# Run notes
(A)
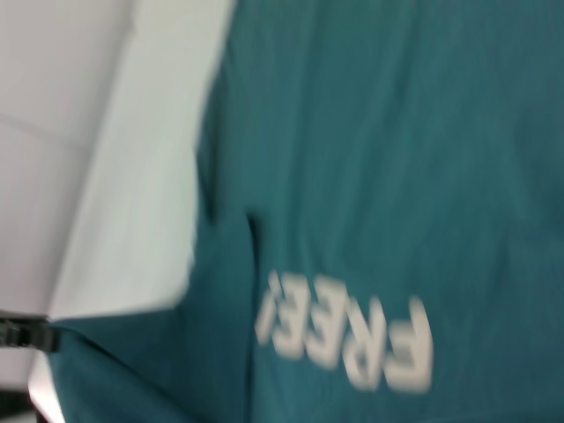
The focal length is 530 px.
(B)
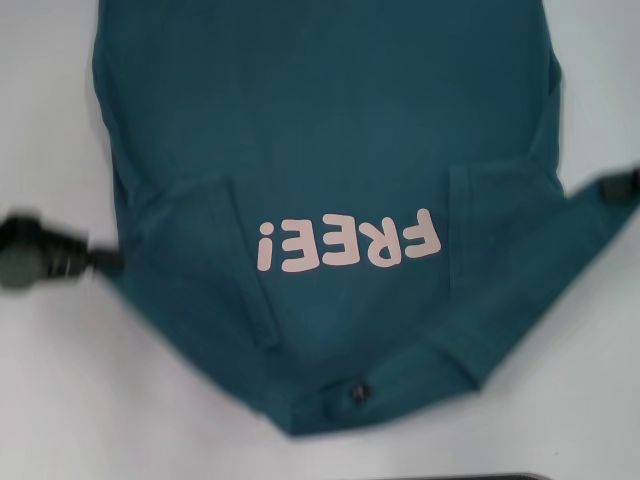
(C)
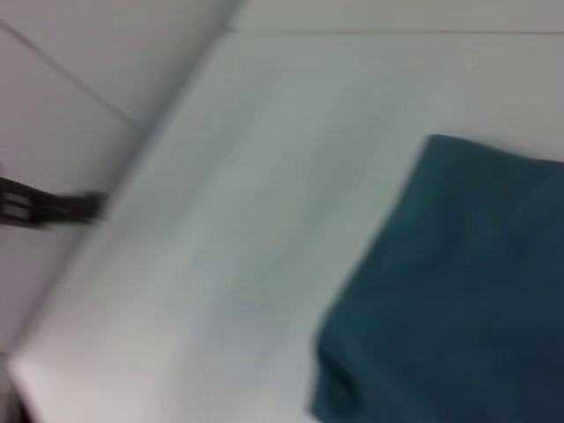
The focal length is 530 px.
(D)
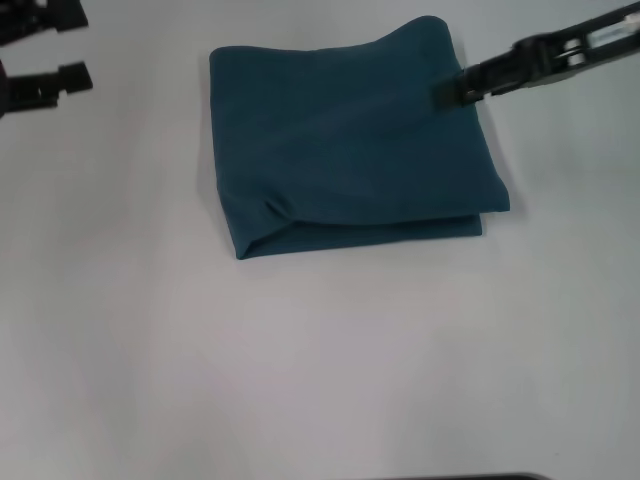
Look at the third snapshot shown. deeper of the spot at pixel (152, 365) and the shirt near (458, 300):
The spot at pixel (152, 365)
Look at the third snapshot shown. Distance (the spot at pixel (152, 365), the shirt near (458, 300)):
36.1 cm
